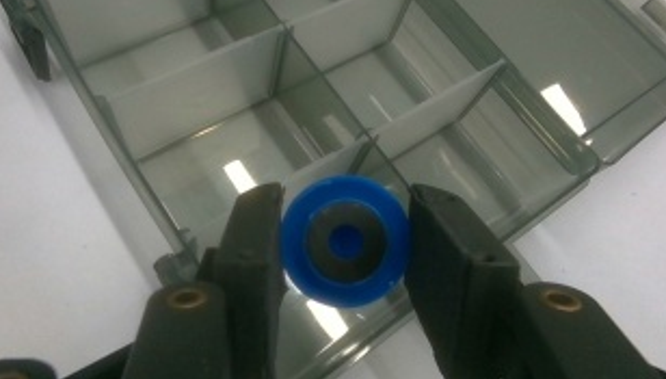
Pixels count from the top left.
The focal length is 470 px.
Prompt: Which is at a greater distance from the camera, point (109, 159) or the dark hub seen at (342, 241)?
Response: point (109, 159)

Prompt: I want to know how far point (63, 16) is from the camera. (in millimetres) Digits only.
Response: 154

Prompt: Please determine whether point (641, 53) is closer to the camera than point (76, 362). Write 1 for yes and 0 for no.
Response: 0

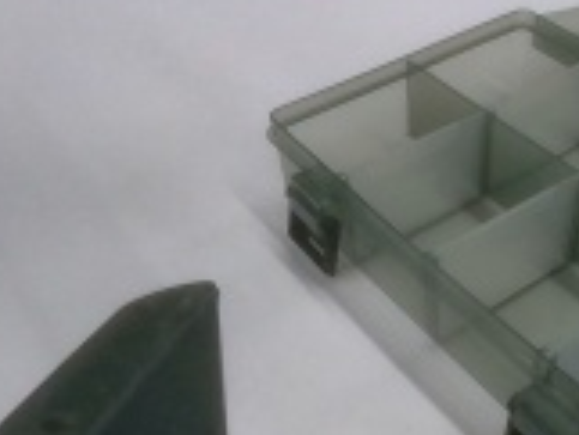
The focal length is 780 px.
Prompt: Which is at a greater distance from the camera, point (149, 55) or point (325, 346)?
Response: point (149, 55)

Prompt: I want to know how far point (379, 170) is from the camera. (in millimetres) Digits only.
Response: 269

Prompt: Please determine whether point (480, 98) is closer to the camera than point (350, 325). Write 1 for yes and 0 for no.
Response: 0

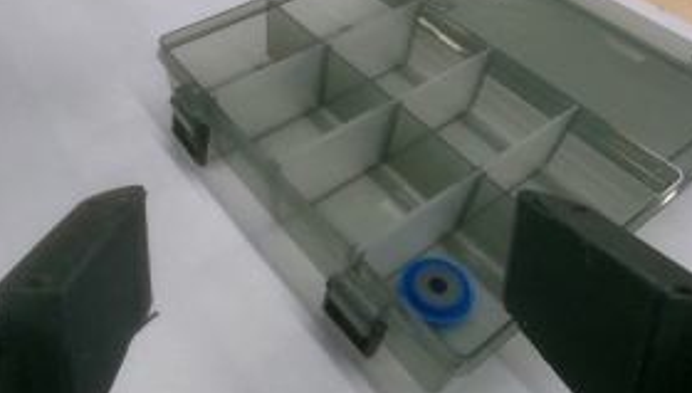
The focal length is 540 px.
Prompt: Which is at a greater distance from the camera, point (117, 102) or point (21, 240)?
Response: point (117, 102)

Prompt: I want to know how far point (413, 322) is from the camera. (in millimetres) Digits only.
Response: 174

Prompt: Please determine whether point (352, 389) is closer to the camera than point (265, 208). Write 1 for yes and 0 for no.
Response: 1

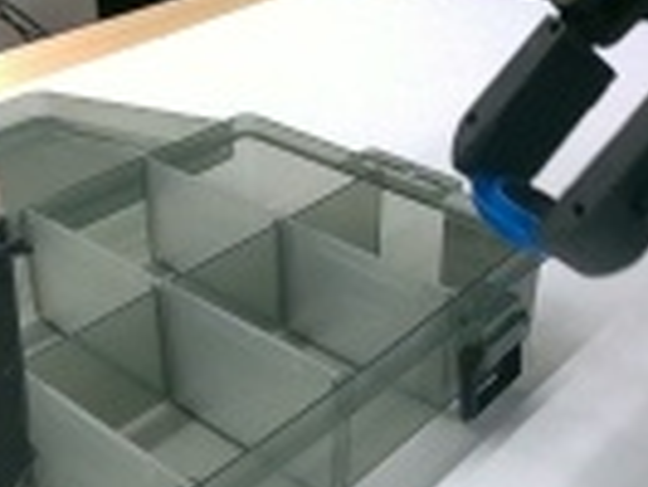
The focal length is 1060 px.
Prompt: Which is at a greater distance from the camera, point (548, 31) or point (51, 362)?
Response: point (51, 362)

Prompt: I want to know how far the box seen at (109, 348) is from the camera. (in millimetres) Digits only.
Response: 281

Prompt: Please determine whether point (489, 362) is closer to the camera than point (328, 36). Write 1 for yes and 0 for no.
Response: 1

